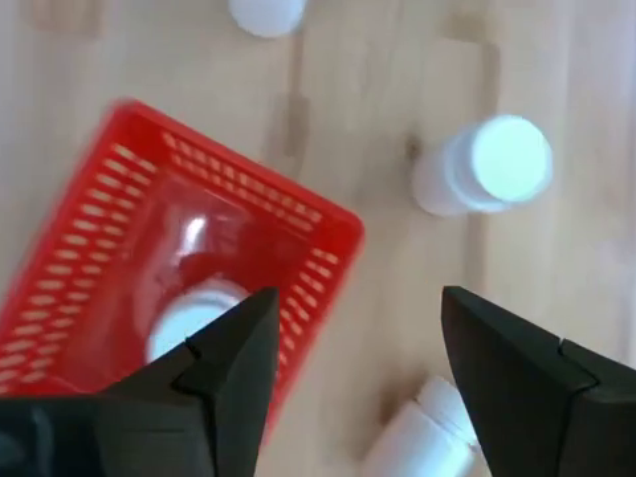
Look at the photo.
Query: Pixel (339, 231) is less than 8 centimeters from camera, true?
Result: no
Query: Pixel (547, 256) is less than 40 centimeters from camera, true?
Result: yes
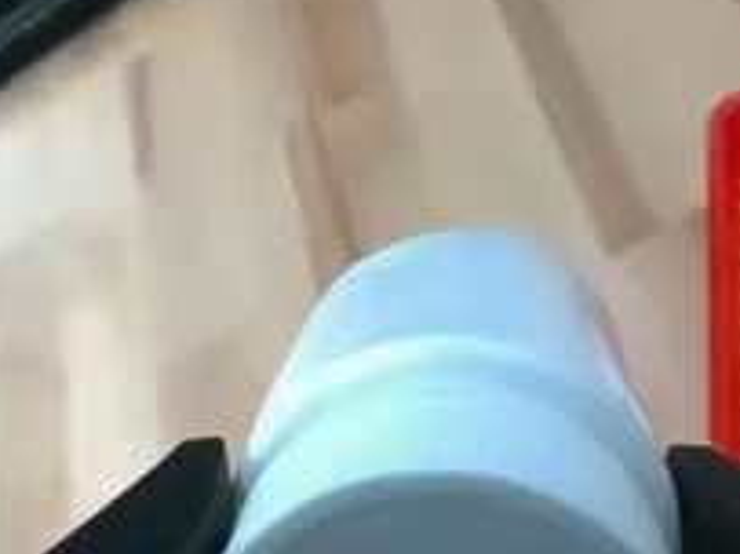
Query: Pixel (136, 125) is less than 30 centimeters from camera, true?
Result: no
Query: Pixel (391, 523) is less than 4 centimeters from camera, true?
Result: no
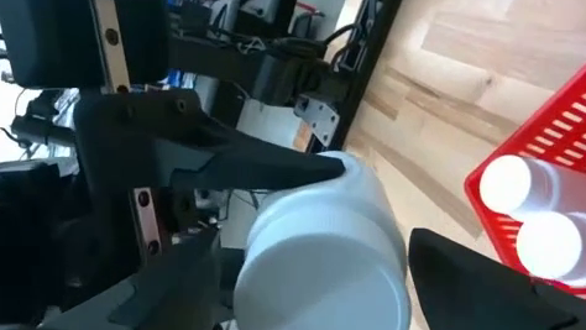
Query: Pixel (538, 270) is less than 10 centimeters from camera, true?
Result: no
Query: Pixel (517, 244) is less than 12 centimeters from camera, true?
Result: no
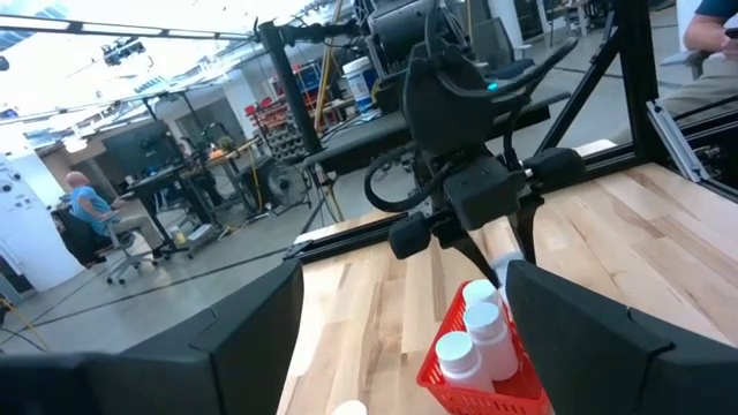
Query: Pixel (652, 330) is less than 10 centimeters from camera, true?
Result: yes
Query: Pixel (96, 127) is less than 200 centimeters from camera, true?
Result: no
